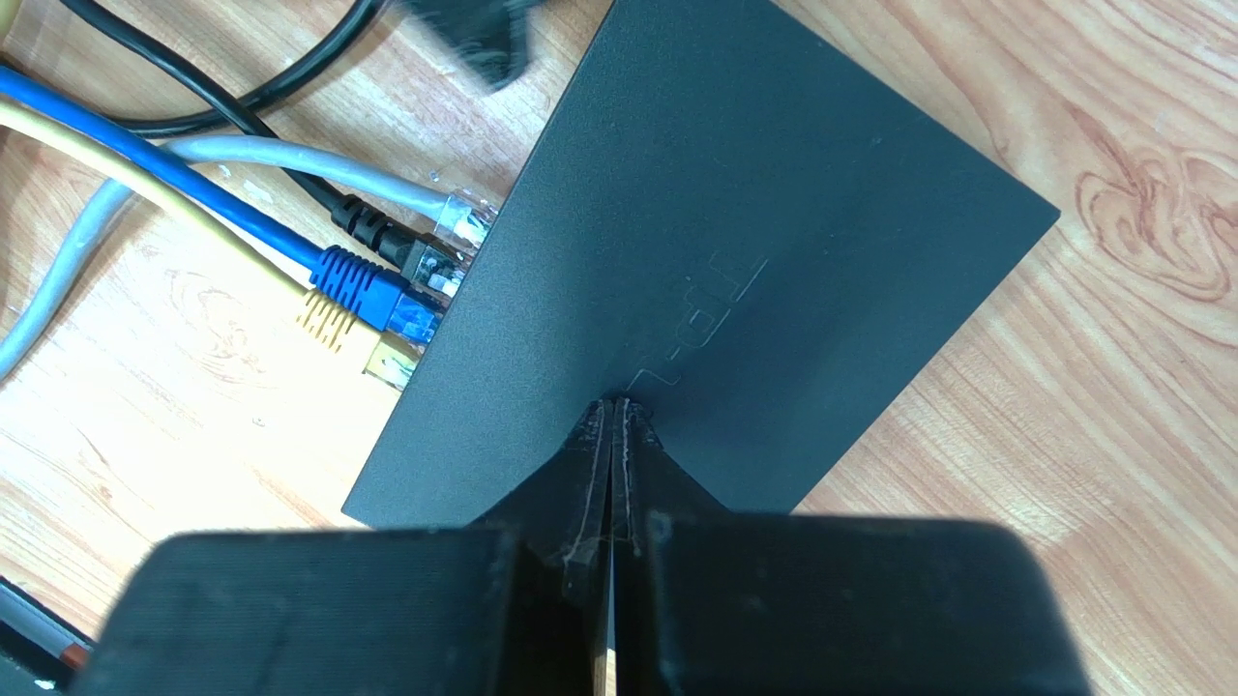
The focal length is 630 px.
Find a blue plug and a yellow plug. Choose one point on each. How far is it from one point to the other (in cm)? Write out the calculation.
Blue plug: at (364, 286), depth: about 15.3 cm
Yellow plug: at (335, 322), depth: about 15.6 cm
Gap across the image: about 1.2 cm
Depth gap = 15.6 - 15.3 = 0.3 cm
Total distance = sqrt(gap across the image^2 + depth gap^2) = sqrt(1.2^2 + 0.3^2) = 1.2 cm
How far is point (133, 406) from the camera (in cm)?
21.2
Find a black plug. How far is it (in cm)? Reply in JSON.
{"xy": [381, 232], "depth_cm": 15.4}
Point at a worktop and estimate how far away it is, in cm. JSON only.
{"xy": [1163, 435], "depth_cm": 16.4}
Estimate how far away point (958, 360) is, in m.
0.17
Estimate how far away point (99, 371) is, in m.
0.21
